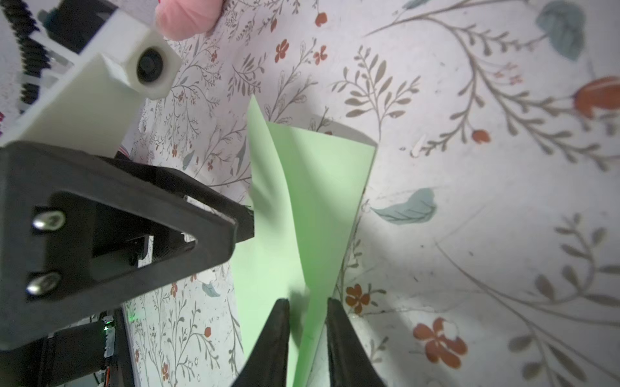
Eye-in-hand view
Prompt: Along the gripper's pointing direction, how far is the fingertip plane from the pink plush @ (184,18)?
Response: ~22.8 cm.

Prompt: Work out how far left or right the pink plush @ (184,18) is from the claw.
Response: Left by 13.2 cm.

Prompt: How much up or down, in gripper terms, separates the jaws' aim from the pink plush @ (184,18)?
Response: Up by 13.6 cm.

